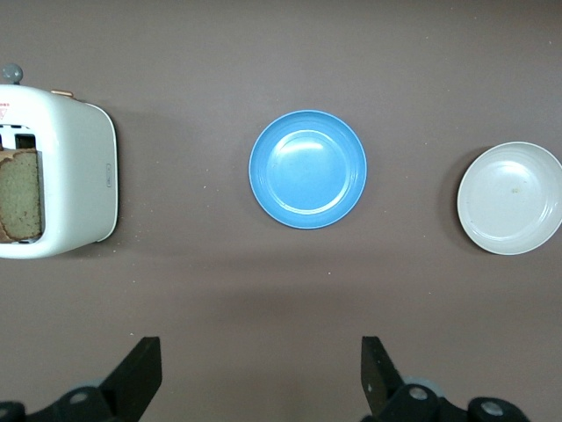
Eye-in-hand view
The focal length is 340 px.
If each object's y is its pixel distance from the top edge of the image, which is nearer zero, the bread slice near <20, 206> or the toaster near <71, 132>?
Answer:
the toaster
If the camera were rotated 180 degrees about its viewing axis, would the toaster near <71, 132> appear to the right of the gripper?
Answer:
yes
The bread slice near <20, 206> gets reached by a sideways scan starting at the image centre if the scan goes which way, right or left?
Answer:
left
